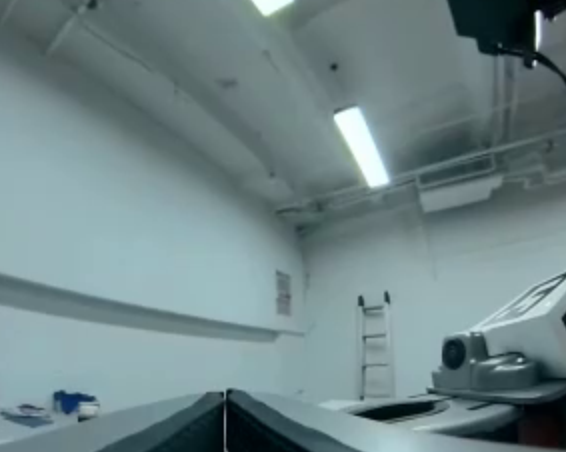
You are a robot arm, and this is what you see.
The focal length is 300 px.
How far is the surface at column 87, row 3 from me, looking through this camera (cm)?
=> 128.0 centimeters
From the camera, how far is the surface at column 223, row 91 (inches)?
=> 104.8 inches
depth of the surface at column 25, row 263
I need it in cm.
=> 130.7 centimeters
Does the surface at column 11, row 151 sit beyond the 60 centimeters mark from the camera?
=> yes
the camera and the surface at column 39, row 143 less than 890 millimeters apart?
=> no
